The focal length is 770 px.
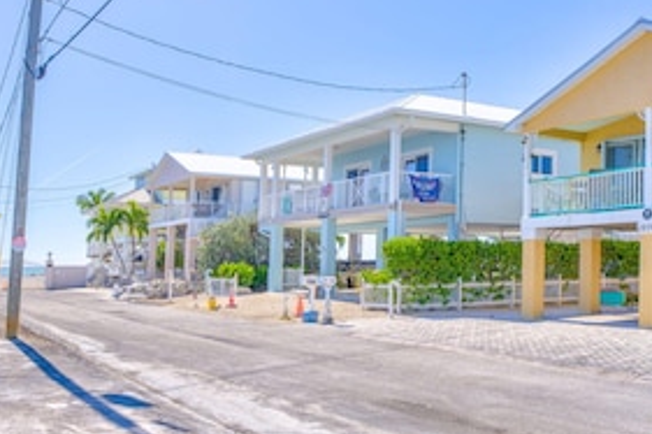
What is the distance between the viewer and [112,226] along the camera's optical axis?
47.3 metres

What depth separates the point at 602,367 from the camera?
11713 millimetres

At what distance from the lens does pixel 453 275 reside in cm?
2173

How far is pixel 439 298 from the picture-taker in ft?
70.5

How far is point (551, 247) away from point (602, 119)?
18.9ft

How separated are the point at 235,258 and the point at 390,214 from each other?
13487 mm

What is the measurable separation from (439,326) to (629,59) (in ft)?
24.4

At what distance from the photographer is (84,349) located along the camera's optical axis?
46.3ft

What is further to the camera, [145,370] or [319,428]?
[145,370]

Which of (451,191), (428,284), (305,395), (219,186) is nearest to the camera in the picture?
(305,395)

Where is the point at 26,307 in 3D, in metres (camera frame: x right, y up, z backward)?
(-11.34, -3.43, -28.55)

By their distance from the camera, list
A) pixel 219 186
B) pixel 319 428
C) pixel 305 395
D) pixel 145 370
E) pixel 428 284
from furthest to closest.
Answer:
pixel 219 186, pixel 428 284, pixel 145 370, pixel 305 395, pixel 319 428

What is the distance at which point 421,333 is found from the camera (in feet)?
54.0

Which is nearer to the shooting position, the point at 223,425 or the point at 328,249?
the point at 223,425

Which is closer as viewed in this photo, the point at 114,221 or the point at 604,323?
the point at 604,323

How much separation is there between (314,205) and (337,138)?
2.61m

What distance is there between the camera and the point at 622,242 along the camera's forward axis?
83.3ft

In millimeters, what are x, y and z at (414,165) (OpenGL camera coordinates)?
(3036, 1789, -27467)

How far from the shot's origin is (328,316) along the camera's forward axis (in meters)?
19.0

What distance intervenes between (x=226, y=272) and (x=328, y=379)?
24.1 meters

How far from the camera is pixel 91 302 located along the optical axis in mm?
32245

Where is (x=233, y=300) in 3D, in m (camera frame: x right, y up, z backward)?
(-3.24, -2.88, -26.48)

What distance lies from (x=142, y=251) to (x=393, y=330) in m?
36.5
